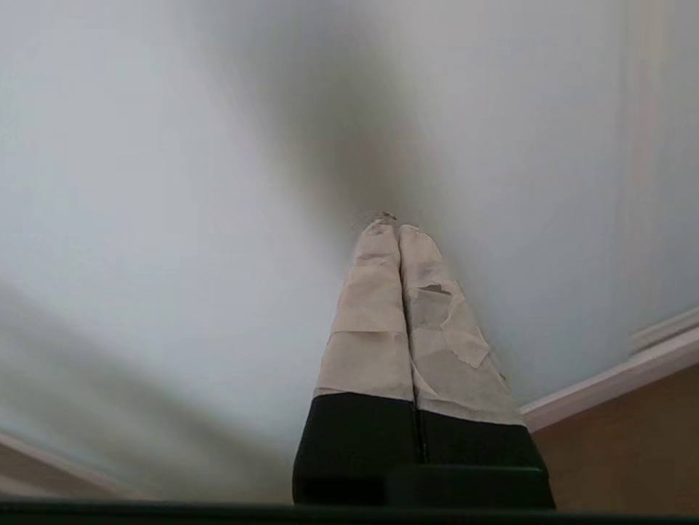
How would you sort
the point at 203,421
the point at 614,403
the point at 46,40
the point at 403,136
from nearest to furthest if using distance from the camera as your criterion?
1. the point at 46,40
2. the point at 403,136
3. the point at 203,421
4. the point at 614,403

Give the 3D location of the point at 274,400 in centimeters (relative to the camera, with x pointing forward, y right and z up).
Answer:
(61.7, -9.9, -18.2)

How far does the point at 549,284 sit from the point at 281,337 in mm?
326

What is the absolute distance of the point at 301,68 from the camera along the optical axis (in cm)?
36.0

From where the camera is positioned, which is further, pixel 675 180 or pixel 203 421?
pixel 203 421

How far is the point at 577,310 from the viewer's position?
0.611 meters

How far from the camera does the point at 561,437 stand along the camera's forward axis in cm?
89.1

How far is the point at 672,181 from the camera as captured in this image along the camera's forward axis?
493mm

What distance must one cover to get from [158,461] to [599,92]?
70.1 cm

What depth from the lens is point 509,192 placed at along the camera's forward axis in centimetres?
46.4

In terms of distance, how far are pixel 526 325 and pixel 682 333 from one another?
301 millimetres

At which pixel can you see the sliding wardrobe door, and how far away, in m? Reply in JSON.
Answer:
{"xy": [101, 146], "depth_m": 0.372}

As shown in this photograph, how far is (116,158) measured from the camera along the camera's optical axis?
0.380 meters

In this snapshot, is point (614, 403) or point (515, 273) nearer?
point (515, 273)

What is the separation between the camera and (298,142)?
1.301ft

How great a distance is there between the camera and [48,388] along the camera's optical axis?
0.530 m

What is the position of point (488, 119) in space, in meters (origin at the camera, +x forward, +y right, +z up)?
(0.411, 0.121, 0.124)

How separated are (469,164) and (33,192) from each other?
0.376 m
